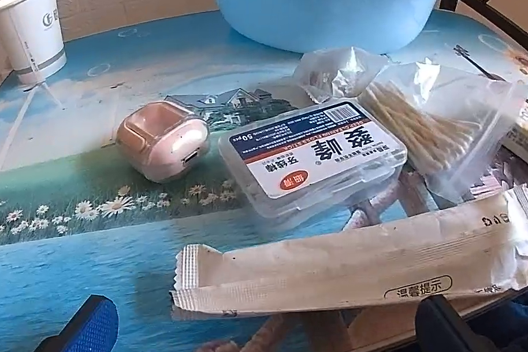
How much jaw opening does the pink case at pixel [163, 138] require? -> 3.9 centimetres.
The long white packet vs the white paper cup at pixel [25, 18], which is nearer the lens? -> The long white packet.
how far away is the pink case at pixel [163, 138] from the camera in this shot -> 16.0 centimetres.
